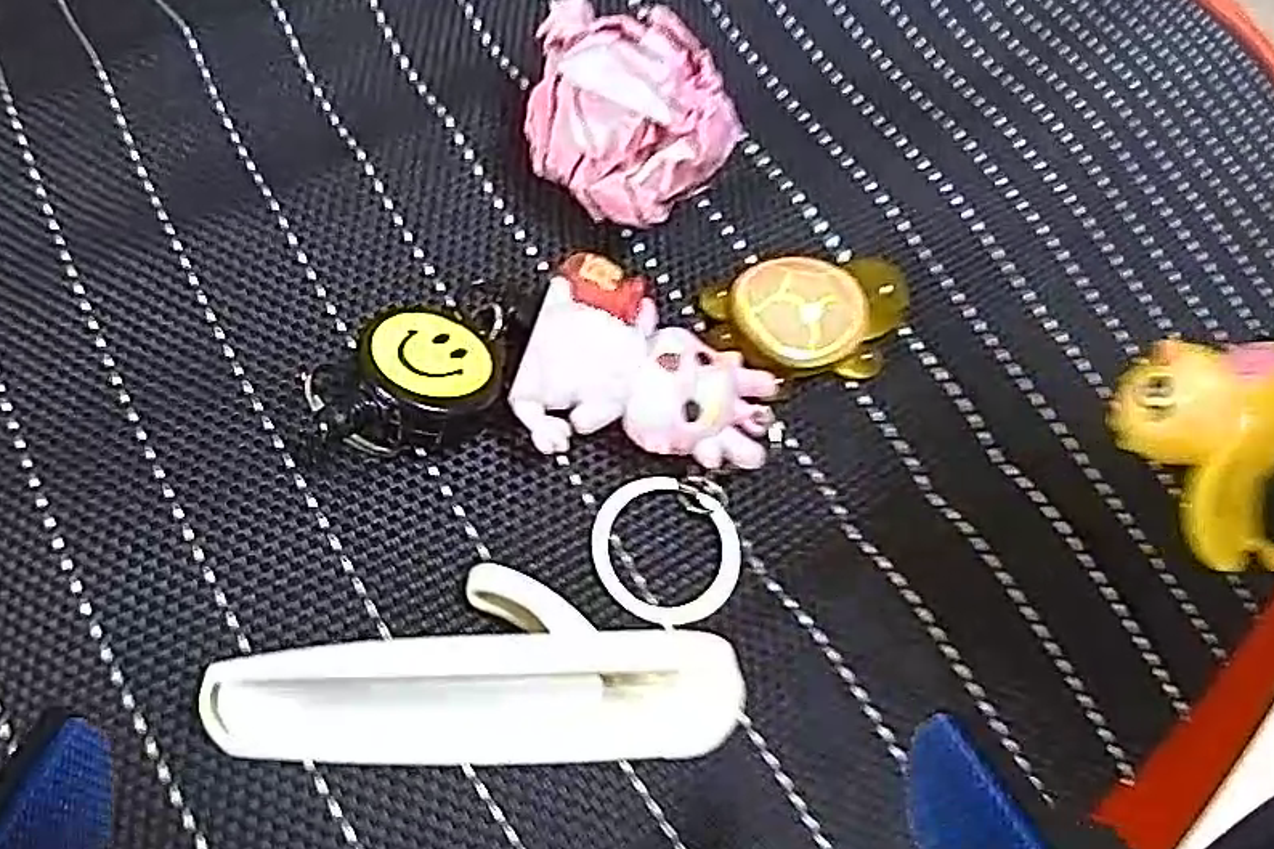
### Split the photo with one vertical cut so the smiley keychain and the orange turtle land in different parts: is the smiley keychain in the right or left part?
1: left 2: right
1

### In a horizontally flipped copy of this photo, is the smiley keychain to the left or right of the orange turtle?
1: left 2: right
2

